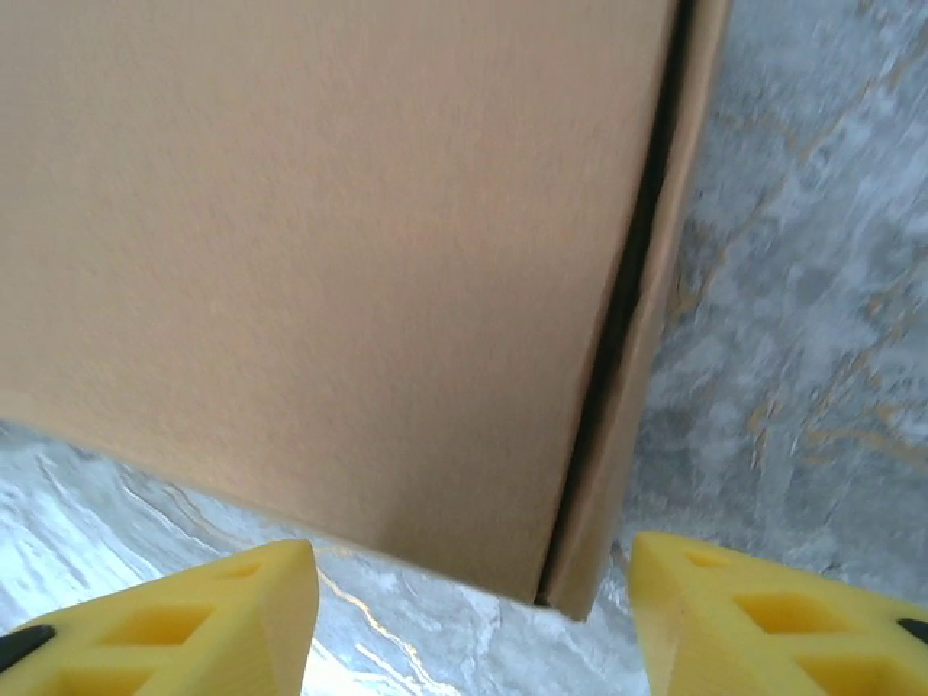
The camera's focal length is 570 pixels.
How much should the hand move in the plane normal to the approach direction to point right at the box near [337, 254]?
A) 2.8 centimeters to the right / 3.9 centimeters up
B) 2.8 centimeters to the left / 3.9 centimeters up
C) 2.8 centimeters to the right / 3.9 centimeters down
D) 2.8 centimeters to the left / 3.9 centimeters down
B
Give the along-axis distance from the fingertip plane to the box.
A) 27.5 centimeters
B) 15.3 centimeters
C) 4.7 centimeters
D) 8.5 centimeters
C
